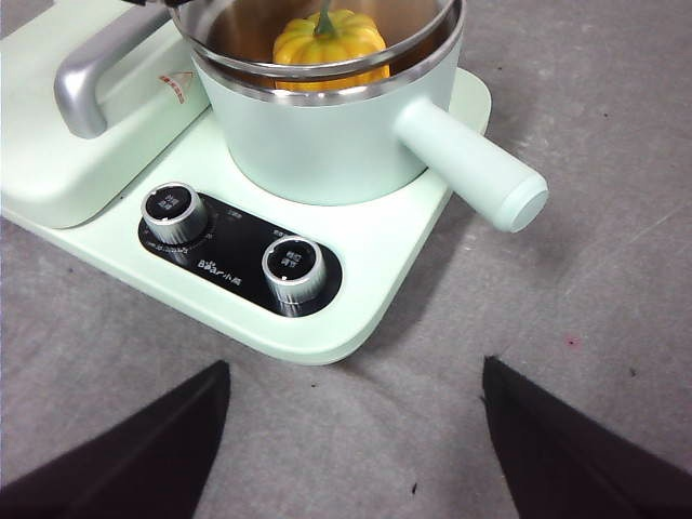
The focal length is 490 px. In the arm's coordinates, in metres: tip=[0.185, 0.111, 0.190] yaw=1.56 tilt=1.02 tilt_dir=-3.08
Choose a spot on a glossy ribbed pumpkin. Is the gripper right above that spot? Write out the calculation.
Glossy ribbed pumpkin: at (331, 40)
Spot straight below the gripper: (388, 508)
Offset right in the image ≈ -0.023 m
Offset up in the image ≈ 0.247 m
Image right, in the arm's axes = (cos(yaw), sin(yaw)) = (cos(1.56), sin(1.56)) = (0.011, 1.000)
Image up, in the arm's axes = (-sin(yaw), cos(yaw)) = (-1.000, 0.011)
Move = offset right × image right + offset up × image up = -0.023 × (0.011, 1.000) + 0.247 × (-1.000, 0.011) = (-0.247, -0.020) m
Target = tip + move = (0.185, 0.111) + (-0.247, -0.020) = (-0.062, 0.091) m
Distance to move = √((-0.247)² + (-0.020)²) = 0.248 m
Lined up (within 0.02 m)? 0.248 ≥ 0.02, so no
